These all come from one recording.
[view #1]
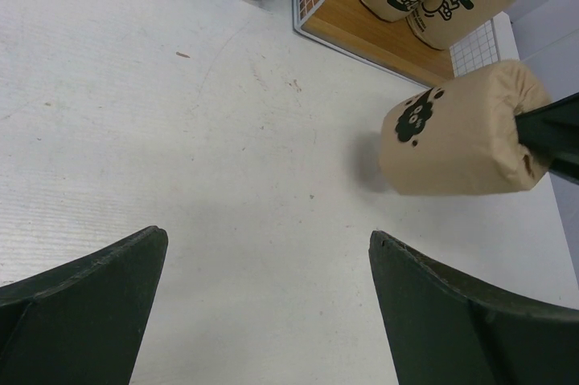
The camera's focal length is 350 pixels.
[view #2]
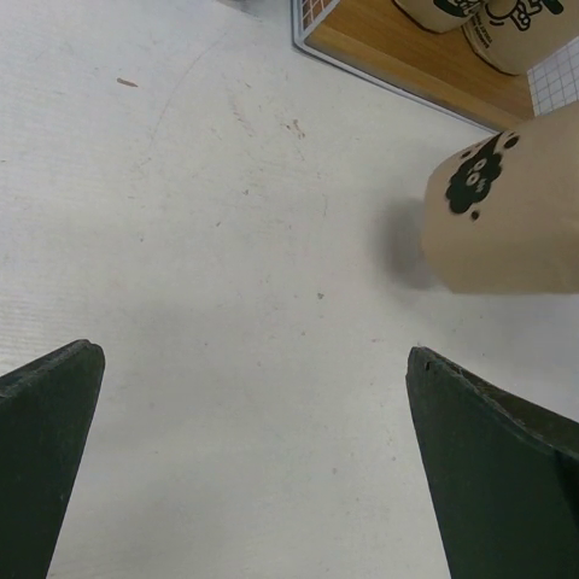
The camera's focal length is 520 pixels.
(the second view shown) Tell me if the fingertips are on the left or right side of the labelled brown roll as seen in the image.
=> left
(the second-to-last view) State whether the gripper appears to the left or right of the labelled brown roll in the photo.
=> left
